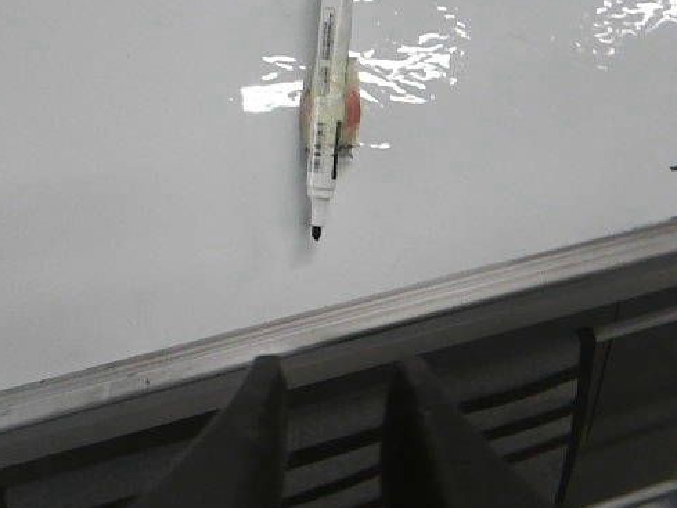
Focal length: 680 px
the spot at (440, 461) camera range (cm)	8.4
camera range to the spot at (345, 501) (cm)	50.6
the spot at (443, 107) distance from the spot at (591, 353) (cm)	23.2
